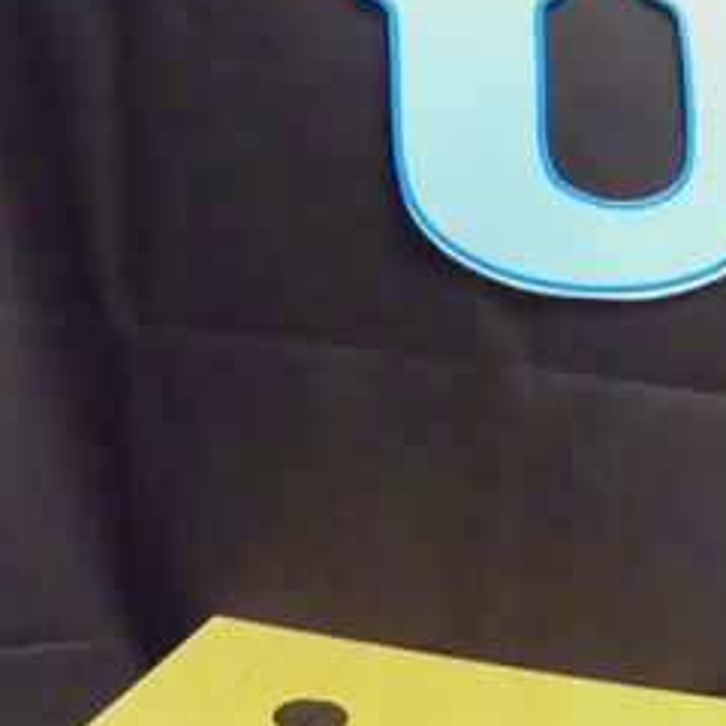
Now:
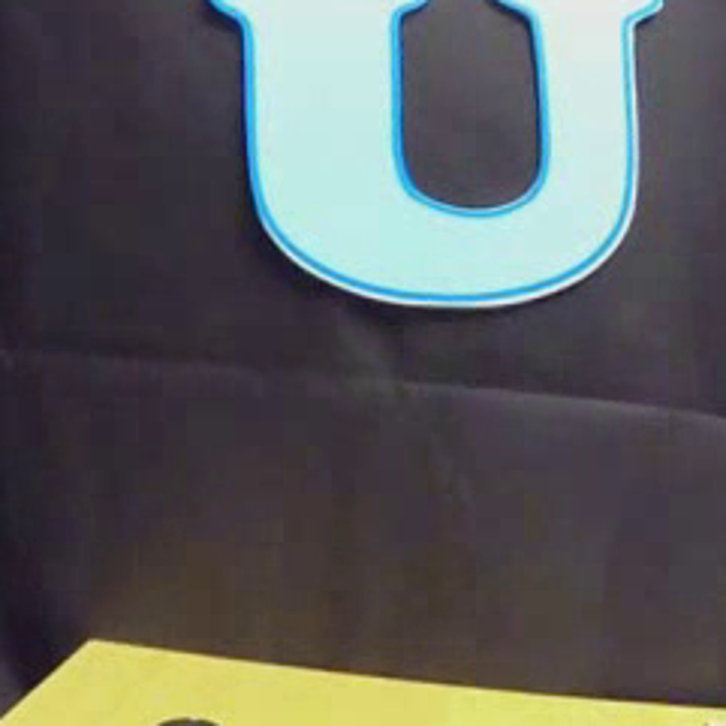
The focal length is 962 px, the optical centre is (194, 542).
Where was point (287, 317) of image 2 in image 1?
[430, 302]
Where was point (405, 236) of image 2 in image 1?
[550, 225]
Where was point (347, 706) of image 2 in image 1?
[471, 693]
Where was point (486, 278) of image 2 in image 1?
[630, 271]
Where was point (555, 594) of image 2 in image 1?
[683, 591]
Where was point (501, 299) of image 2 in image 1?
[644, 292]
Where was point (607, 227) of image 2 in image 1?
out of view
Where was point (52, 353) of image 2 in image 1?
[192, 331]
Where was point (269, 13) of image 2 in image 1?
out of view
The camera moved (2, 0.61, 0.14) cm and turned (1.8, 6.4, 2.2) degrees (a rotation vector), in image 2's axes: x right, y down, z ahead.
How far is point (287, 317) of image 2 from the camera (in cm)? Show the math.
In image 1: (430, 302)
Lens distortion: too large to triangulate
Estimated depth: about 67.9 cm
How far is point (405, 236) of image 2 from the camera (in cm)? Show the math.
In image 1: (550, 225)
Lens distortion: too large to triangulate
Estimated depth: about 62.0 cm
